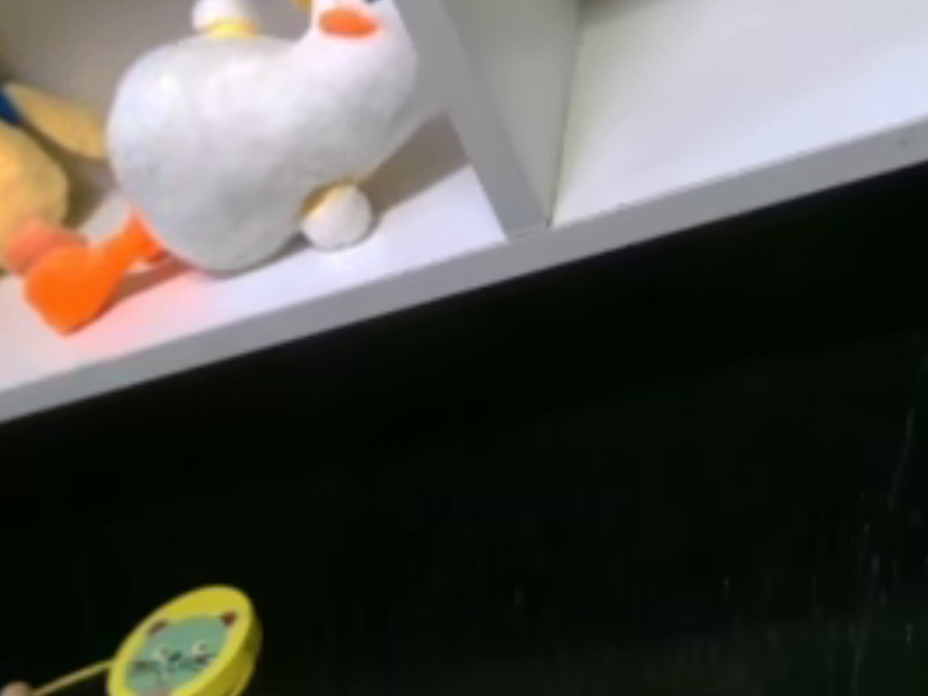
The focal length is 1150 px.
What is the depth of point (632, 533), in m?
0.330
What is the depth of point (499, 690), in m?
0.304
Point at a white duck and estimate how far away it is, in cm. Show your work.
Location: (257, 120)
Endpoints: (168, 46), (257, 259)
Size in the image = √((257 − 168)² + (259 − 46)²) = 231 px
Real size ≈ 7.4 cm
Distance = focal length × real size ÷ size in the image = 1150 × 7.4 ÷ 231 = 36.8 cm
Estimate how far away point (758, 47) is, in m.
0.354
